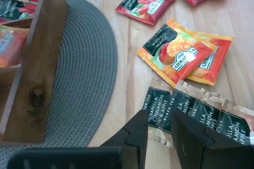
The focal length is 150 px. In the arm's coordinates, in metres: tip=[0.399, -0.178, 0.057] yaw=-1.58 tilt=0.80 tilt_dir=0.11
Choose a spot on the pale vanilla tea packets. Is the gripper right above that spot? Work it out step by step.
Pale vanilla tea packets: pixel (204, 117)
Going straight down, the gripper lands at: (160, 126)
Error right in the image ≈ 0.041 m
Error up in the image ≈ 0.004 m
Image right, in the arm's axes = (cos(yaw), sin(yaw)) = (cos(-1.58), sin(-1.58)) = (-0.009, -1.000)
Image up, in the arm's axes = (-sin(yaw), cos(yaw)) = (1.000, -0.009)
Move = error right × image right + error up × image up = 0.041 × (-0.009, -1.000) + 0.004 × (1.000, -0.009) = (0.004, -0.041) m
Goal = tip + move = (0.399, -0.178) + (0.004, -0.041) = (0.403, -0.219) m
Length of the move = √(0.004² + (-0.041)²) = 0.041 m
Lined up (within 0.02 m)? 0.041 ≥ 0.02, so no
